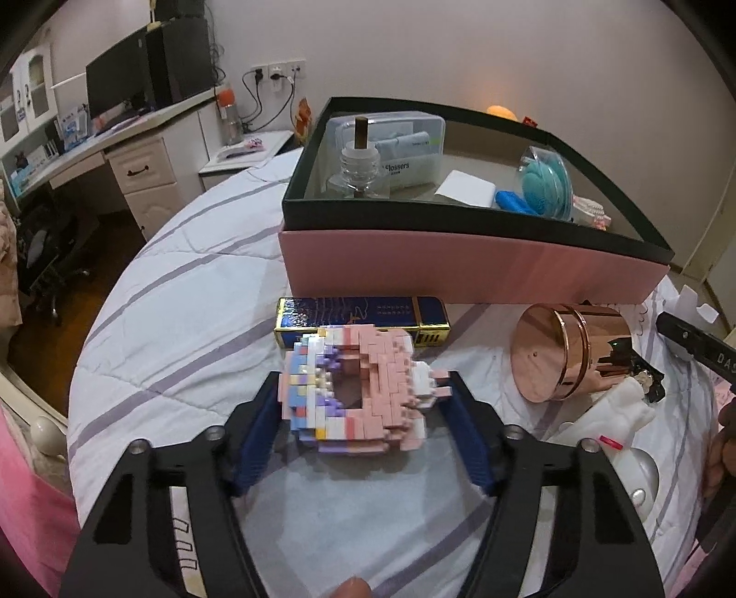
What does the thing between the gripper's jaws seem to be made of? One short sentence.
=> It seems to be made of small plastic building bricks.
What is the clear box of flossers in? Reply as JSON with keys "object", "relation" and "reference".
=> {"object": "clear box of flossers", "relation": "in", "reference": "large open box"}
Farther one, pixel column 587, row 310 or pixel column 290, row 135?
=> Pixel column 290, row 135 is more distant.
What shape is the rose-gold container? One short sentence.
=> It is a cylinder.
For this image, is the camera closer to the rose-gold tin @ column 571, row 354 or not, when compared with the teal round case @ column 548, row 182?
=> Yes.
